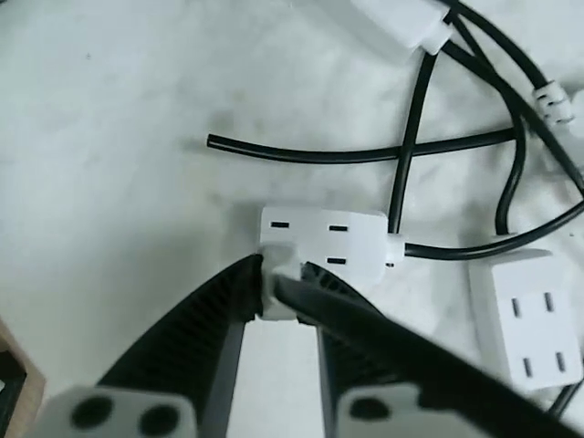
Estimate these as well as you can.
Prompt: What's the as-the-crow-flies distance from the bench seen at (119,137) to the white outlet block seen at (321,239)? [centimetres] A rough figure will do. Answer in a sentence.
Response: The direct distance between the bench seen at (119,137) and the white outlet block seen at (321,239) works out to 10 cm.

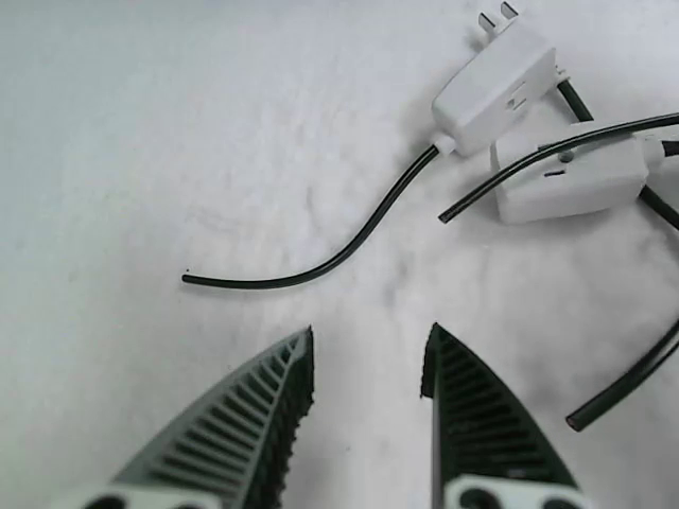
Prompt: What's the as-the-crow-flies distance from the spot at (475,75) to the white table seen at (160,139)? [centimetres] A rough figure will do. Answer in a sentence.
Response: The direct distance between the spot at (475,75) and the white table seen at (160,139) works out to 13 cm.

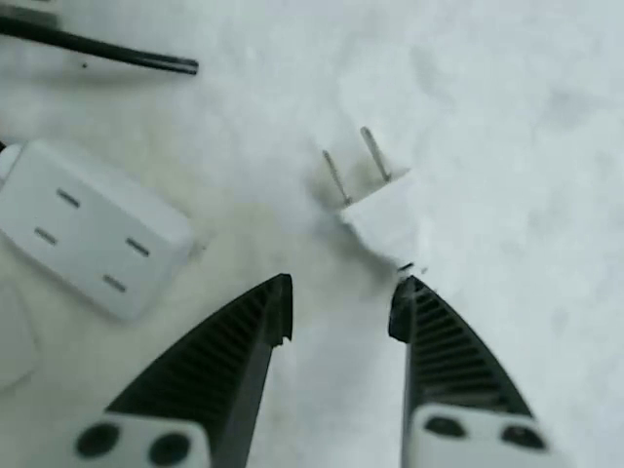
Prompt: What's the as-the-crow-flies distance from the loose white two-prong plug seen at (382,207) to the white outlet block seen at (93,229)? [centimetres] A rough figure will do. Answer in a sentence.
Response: The direct distance between the loose white two-prong plug seen at (382,207) and the white outlet block seen at (93,229) works out to 9 cm.

